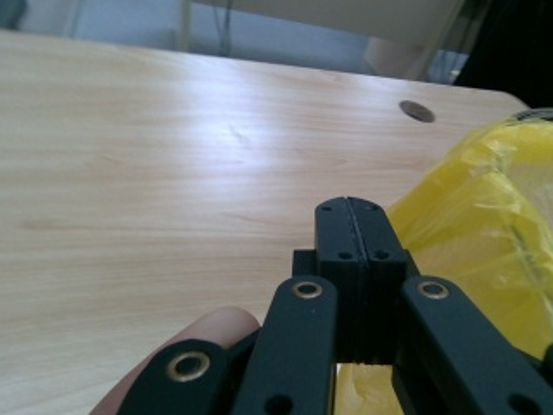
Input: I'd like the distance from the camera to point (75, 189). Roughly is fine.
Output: 10 inches
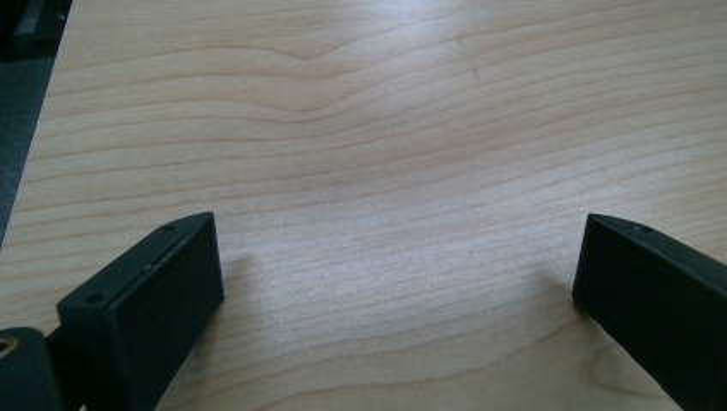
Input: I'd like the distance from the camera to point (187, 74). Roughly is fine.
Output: 5 inches
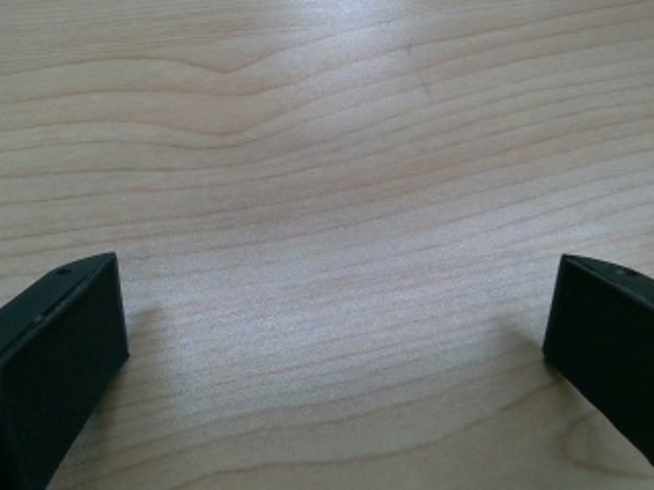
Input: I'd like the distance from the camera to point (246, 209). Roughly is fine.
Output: 4 inches
